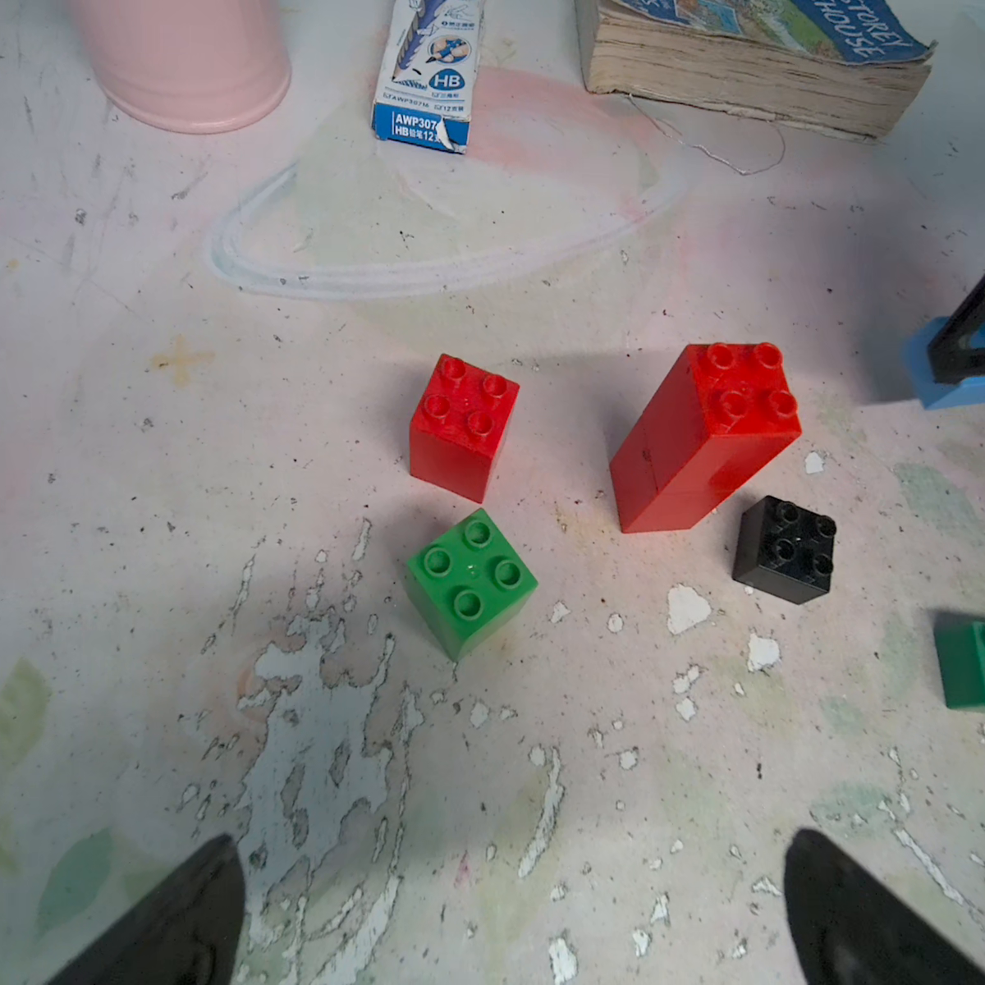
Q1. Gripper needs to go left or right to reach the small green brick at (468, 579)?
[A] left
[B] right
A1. [A] left

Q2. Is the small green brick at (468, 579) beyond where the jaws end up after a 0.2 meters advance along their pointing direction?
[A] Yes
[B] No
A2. [B] No

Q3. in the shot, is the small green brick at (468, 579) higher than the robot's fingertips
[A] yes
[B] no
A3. [A] yes

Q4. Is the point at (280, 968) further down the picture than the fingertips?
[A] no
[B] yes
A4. [B] yes

